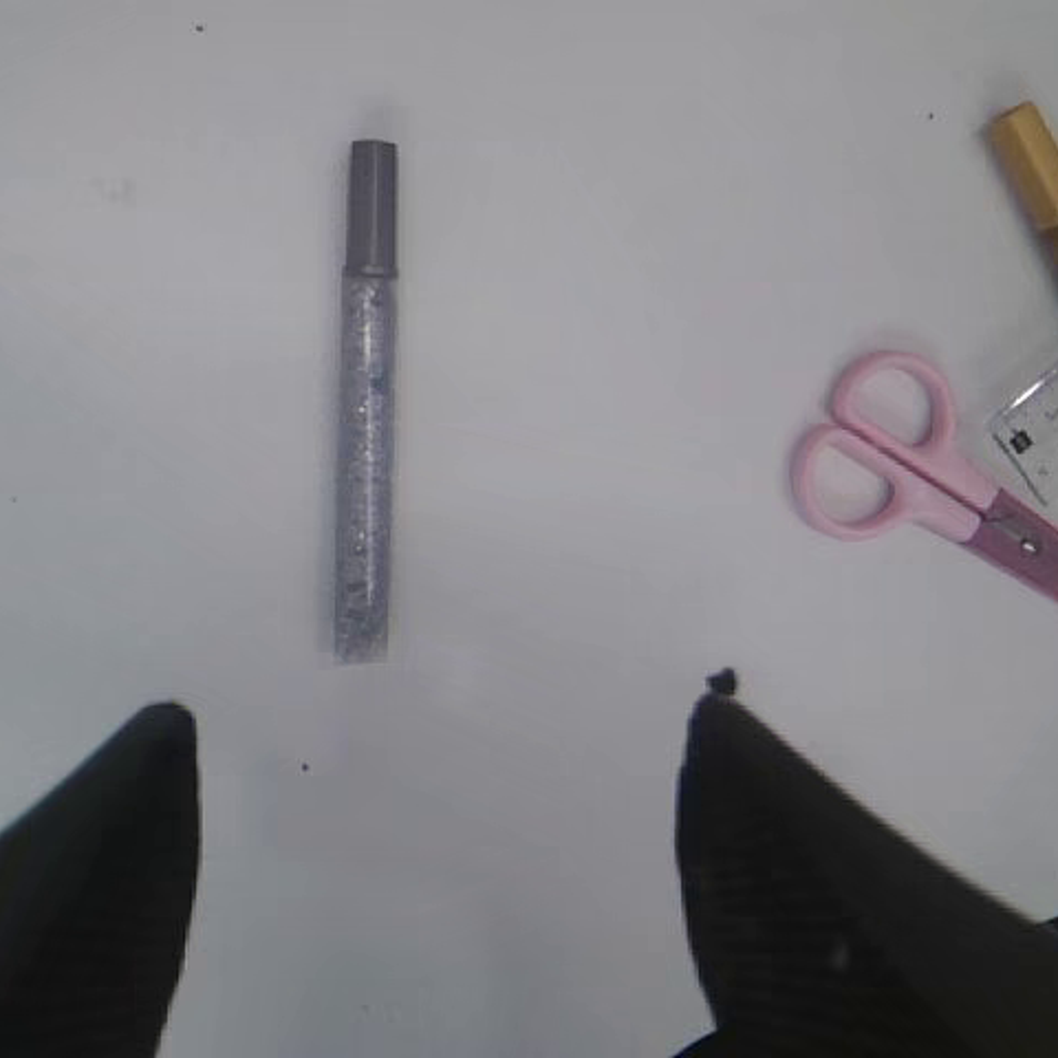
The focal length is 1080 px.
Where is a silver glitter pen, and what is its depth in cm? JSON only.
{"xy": [366, 285], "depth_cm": 26.3}
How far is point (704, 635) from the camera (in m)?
0.29
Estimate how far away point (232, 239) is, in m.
0.27
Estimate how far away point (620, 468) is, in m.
0.29
